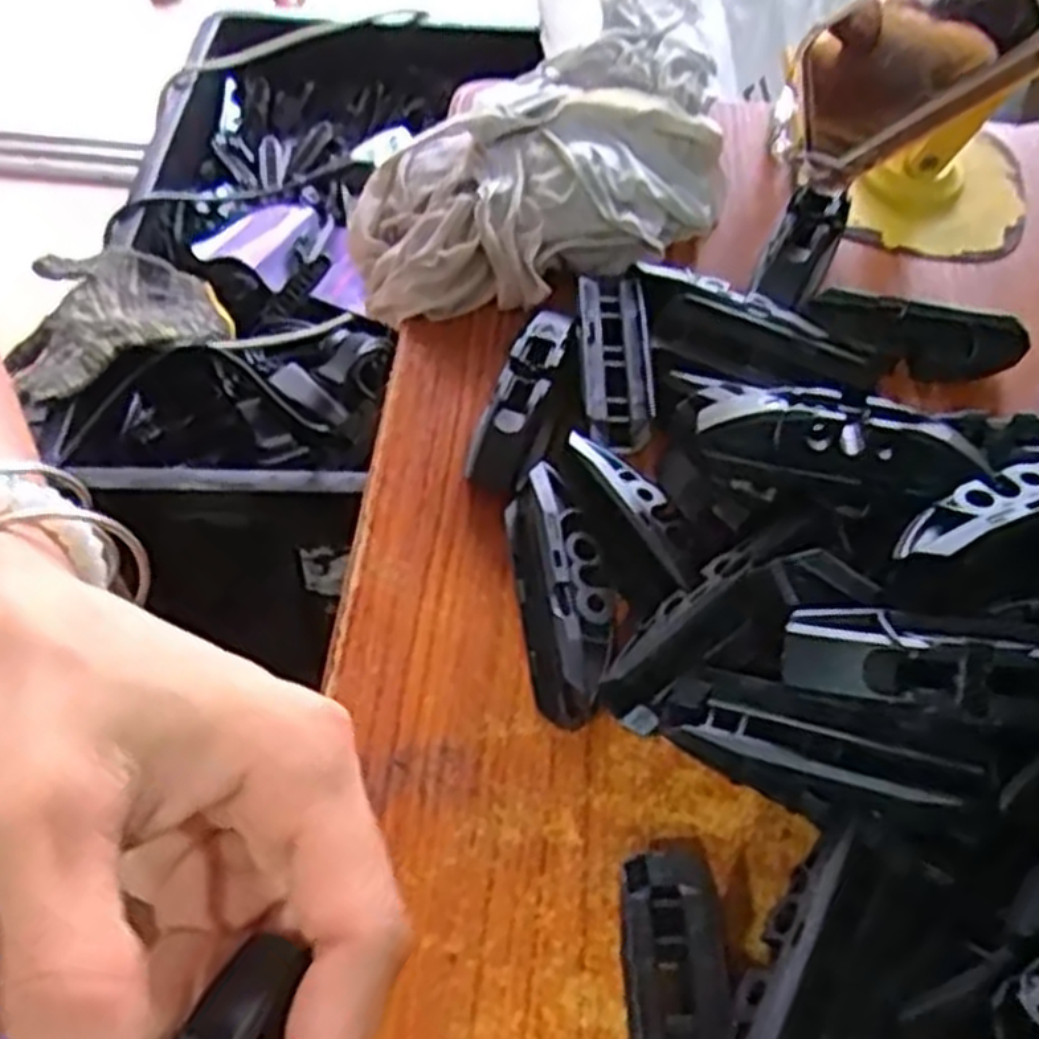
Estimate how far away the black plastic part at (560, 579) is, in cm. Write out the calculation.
Edges: (536, 461), (581, 726)
Physical span ≈ 7.2 cm
Span in the image = √((581 - 536)² + (726 - 461)²) = 269 px
Focal length ≈ 1020 px
Depth = focal length · physical span / span in the image = 1020 · 7.2 / 269 = 27.3 cm
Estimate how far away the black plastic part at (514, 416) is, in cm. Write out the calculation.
Edges: (569, 315), (494, 495)
Physical span ≈ 6.1 cm
Span in the image = √((569 - 494)² + (495 - 315)²) = 195 px
Depth = focal length · physical span / span in the image = 1020 · 6.1 / 195 = 31.9 cm
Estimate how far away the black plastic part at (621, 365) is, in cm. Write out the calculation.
Edges: (609, 278), (623, 454)
Physical span ≈ 5.6 cm
Span in the image = √((623 - 609)² + (454 - 278)²) = 177 px
Depth = focal length · physical span / span in the image = 1020 · 5.6 / 177 = 32.3 cm
